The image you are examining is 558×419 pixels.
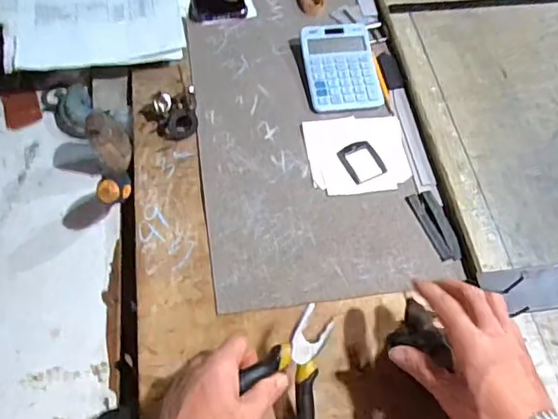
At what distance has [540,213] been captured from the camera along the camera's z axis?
602 millimetres

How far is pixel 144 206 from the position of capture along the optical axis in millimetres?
604

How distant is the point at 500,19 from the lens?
760 mm

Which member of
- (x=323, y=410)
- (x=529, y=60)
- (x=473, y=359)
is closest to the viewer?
(x=473, y=359)

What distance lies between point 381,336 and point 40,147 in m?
0.497

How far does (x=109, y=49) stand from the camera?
691 mm

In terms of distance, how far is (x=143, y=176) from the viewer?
0.624 m

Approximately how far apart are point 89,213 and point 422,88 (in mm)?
458

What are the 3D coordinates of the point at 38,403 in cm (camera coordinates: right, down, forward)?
(-24.8, 20.0, 52.9)

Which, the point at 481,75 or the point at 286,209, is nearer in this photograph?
the point at 286,209

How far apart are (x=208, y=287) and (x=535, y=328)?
0.347 m

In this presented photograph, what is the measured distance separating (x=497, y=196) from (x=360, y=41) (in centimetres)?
28.8

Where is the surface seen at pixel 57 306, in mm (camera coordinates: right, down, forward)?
(-251, 110, 580)

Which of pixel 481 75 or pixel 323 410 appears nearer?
pixel 323 410

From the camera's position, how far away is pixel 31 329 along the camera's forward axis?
1.860ft

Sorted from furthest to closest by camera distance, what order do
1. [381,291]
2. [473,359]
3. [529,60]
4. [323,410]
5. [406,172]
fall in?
[529,60] > [406,172] > [381,291] > [323,410] > [473,359]

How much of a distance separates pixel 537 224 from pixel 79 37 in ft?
2.069

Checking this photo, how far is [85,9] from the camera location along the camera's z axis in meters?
0.709

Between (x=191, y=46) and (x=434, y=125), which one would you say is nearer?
(x=434, y=125)

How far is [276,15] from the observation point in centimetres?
76.7

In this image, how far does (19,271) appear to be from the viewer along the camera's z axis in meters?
0.595

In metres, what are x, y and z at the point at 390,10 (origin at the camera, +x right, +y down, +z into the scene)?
(0.166, -0.296, 0.764)

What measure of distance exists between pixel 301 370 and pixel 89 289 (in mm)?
268
